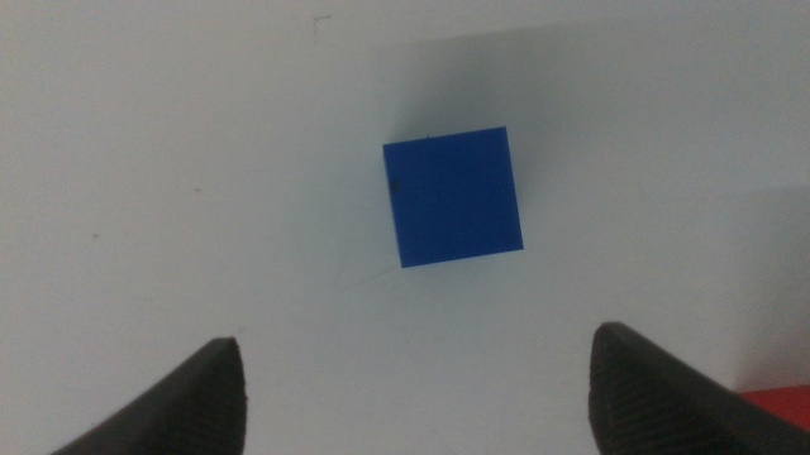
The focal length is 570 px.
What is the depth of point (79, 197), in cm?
26.9
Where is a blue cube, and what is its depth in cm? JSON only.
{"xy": [451, 182], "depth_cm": 22.7}
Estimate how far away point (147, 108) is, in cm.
27.0
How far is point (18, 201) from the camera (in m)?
0.268
